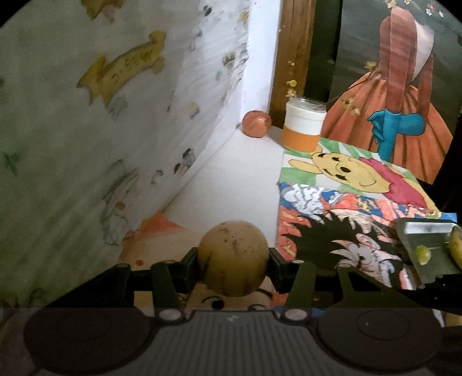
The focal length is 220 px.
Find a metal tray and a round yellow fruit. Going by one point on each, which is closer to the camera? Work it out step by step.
Metal tray: pixel (414, 232), depth ≈ 24.1 cm
Round yellow fruit: pixel (233, 253), depth ≈ 12.7 cm
Depths: 12.7 < 24.1
Closer to the camera: round yellow fruit
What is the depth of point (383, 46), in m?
0.437
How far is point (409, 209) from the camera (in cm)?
27.2
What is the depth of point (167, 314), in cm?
5.9
